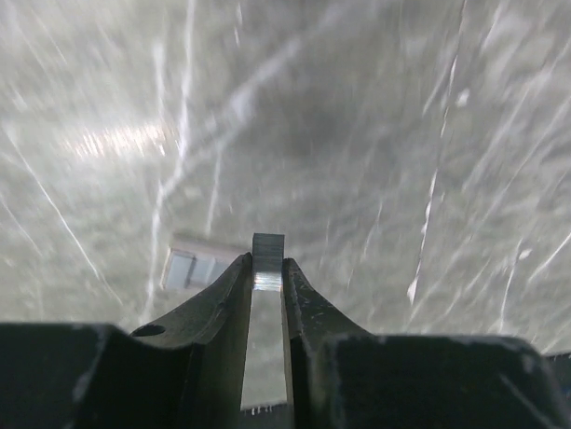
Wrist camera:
How far back from the lens is the surface at (242, 284)?

111 mm

What's the range from the camera to the surface at (122, 230)?

210 mm

Determine whether the surface at (11, 177) is located at a distance greater than 400 mm from the camera. Return a boolean.

false

Given the surface at (550, 129) and the surface at (11, 39), return the one closer to the camera.

the surface at (11, 39)

the depth at the surface at (22, 308)?

227 mm

